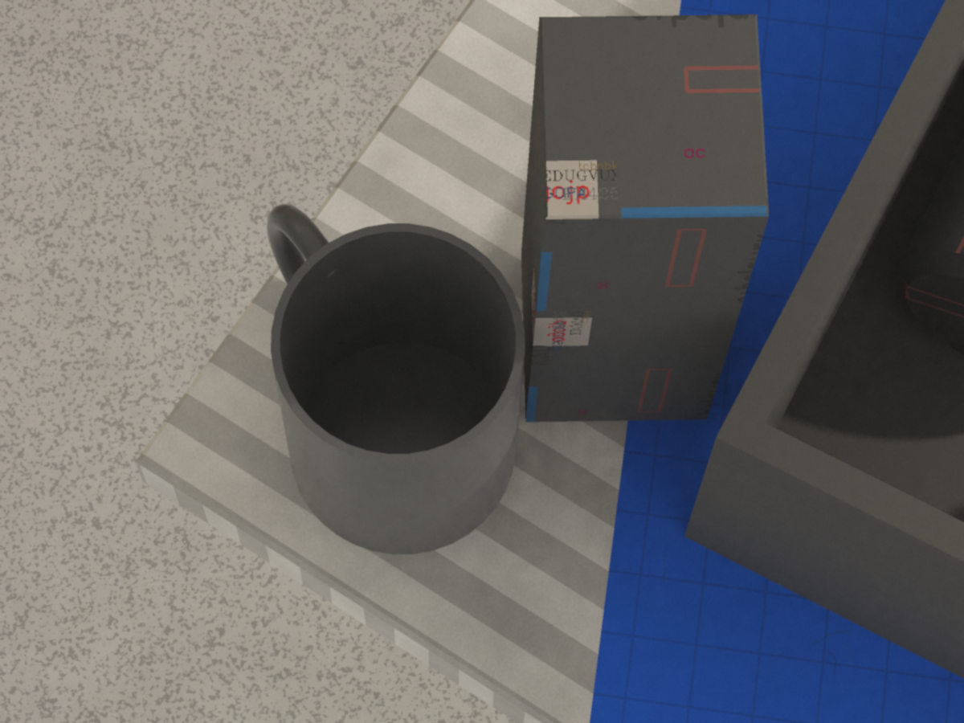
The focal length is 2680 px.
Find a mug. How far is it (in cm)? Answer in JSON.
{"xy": [395, 380], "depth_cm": 98.8}
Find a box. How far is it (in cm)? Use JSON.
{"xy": [639, 212], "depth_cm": 80.0}
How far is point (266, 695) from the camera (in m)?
1.743
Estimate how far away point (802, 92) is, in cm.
103.3
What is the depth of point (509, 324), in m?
0.894
